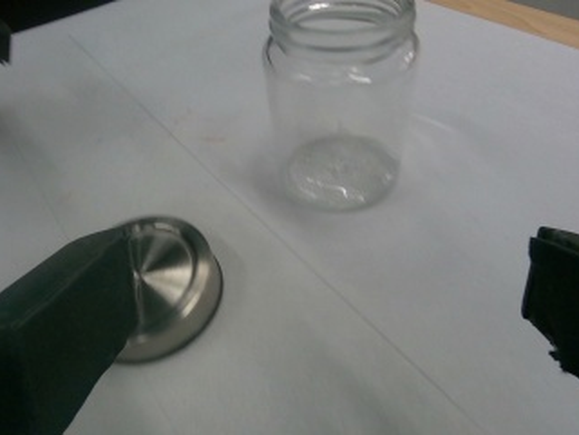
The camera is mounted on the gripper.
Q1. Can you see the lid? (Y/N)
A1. Y

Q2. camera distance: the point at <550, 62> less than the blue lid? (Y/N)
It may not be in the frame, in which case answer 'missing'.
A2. missing

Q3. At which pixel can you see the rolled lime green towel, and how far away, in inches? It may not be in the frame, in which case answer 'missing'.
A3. missing

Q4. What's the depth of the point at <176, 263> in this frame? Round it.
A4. Roughly 7in.

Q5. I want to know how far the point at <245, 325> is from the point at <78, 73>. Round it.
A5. About 12in.

